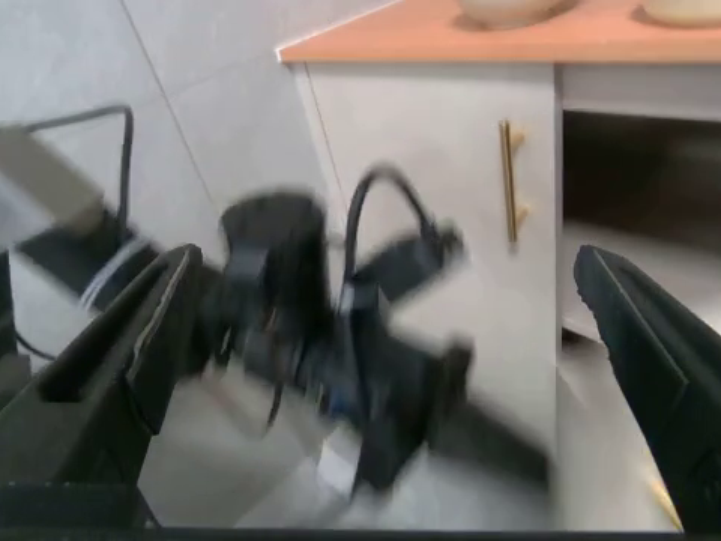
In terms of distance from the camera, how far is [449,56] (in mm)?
512

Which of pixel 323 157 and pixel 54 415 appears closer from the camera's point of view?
pixel 54 415

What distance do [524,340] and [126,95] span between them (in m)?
0.64

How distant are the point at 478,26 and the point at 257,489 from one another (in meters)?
0.93

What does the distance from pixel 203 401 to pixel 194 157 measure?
0.42 metres

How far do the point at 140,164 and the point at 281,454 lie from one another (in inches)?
25.67

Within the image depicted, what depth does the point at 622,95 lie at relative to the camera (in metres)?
0.43

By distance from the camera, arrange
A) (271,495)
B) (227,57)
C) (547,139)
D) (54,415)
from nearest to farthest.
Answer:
(54,415)
(547,139)
(227,57)
(271,495)

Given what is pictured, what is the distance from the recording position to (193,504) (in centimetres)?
91.7

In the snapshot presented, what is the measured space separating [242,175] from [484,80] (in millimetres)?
404

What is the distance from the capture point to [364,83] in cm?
63.3

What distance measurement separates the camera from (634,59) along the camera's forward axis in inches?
15.47

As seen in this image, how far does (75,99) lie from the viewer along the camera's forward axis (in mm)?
589

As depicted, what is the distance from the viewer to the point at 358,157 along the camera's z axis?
747 millimetres

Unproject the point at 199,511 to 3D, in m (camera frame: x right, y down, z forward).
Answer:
(-0.308, 0.460, 0.931)

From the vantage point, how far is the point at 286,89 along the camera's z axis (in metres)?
0.75

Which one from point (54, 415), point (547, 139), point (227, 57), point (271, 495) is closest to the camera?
point (54, 415)

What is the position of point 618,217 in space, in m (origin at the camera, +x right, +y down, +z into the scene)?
(0.407, -0.084, 0.780)

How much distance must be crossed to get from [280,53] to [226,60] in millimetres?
83

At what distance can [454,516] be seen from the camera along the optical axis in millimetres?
883

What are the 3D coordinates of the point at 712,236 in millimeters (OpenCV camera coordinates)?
(498, -48, 697)

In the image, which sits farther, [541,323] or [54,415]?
[541,323]
